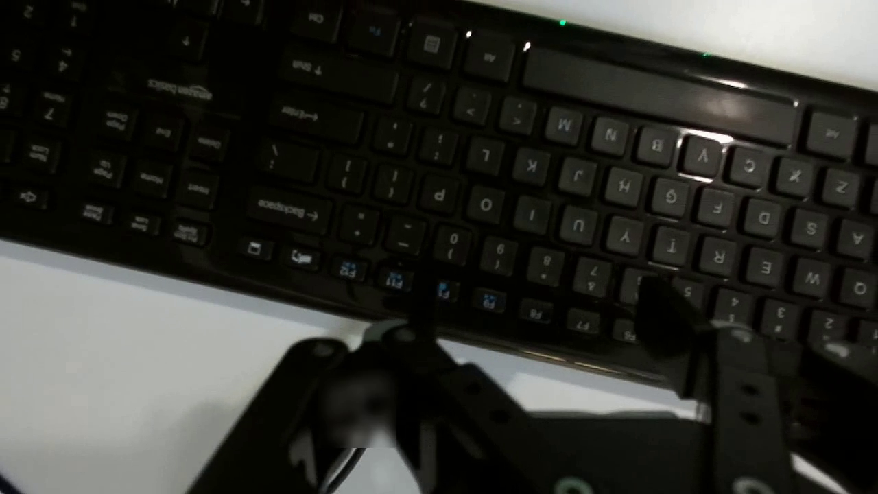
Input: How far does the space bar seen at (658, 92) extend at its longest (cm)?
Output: 11.1 centimetres
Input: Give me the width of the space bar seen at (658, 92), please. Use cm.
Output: 1.7 centimetres
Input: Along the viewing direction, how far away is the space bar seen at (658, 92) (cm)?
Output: 20.2 centimetres
